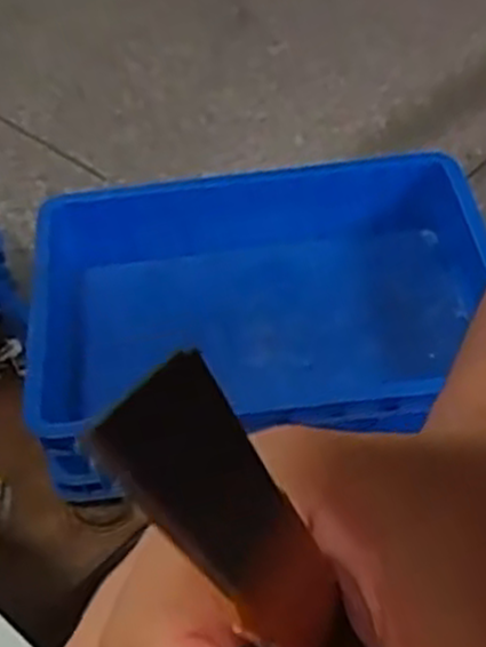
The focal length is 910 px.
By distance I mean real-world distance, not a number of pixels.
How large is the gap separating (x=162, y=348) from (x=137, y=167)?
2.987 feet

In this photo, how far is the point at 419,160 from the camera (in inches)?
36.79

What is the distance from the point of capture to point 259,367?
845 millimetres

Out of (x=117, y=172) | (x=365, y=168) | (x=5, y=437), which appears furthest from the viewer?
(x=117, y=172)

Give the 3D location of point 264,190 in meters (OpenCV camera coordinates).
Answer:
(0.022, -0.133, 0.932)

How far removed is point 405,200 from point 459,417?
0.76 meters

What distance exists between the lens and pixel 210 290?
89.7 centimetres

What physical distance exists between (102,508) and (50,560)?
0.202 feet

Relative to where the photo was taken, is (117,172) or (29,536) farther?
(117,172)

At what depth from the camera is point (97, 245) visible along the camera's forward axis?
926mm

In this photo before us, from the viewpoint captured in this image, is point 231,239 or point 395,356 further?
point 231,239

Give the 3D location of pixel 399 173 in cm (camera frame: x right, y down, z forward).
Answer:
(15.9, -15.1, 93.6)

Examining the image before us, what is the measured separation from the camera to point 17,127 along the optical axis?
1.72 metres

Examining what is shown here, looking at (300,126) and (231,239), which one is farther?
(300,126)

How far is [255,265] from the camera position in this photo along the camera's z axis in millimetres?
921

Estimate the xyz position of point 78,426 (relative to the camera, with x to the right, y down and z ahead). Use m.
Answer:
(-0.131, 0.083, 0.722)

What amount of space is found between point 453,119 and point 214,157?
475 mm

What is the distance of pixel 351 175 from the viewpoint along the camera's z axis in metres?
0.93

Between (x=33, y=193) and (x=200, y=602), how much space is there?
4.865 feet

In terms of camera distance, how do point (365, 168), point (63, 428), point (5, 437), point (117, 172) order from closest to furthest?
point (63, 428)
point (5, 437)
point (365, 168)
point (117, 172)

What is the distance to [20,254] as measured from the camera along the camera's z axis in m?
1.47

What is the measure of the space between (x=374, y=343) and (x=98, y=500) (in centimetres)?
30.2

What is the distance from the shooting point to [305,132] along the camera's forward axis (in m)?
1.69
